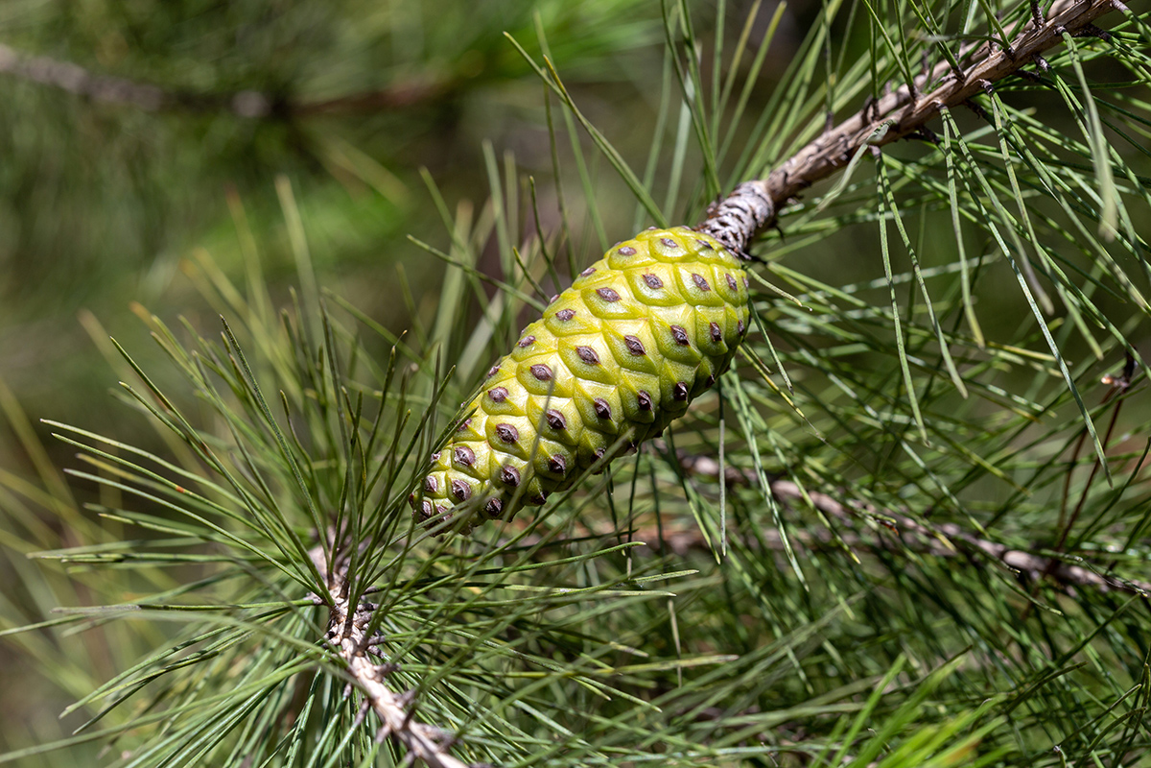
measured depth of the green pine cone at pixel 595,374 - 182 millimeters
the green pine cone at pixel 595,374 longest visible dimension - 82 millimeters
